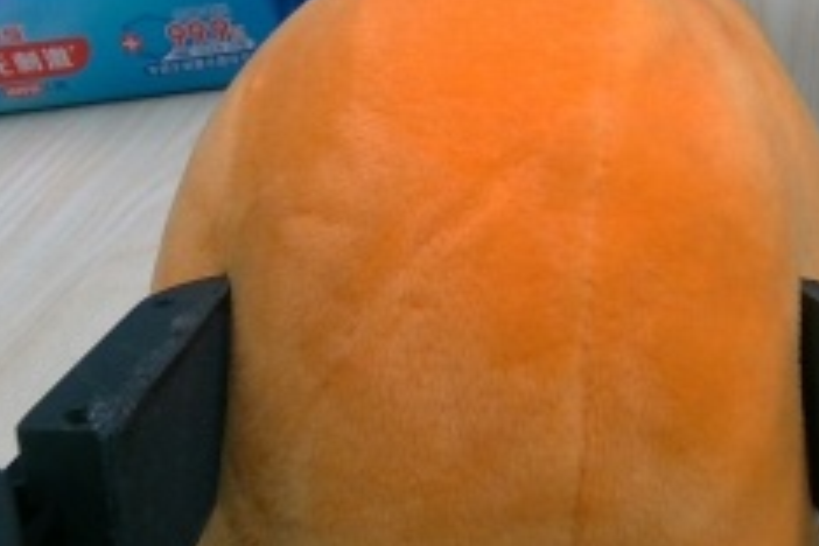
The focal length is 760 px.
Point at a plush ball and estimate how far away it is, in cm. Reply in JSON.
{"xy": [505, 197], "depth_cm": 7.7}
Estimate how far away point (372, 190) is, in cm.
7.9
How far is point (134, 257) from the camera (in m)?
0.22
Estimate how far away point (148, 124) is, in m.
0.27
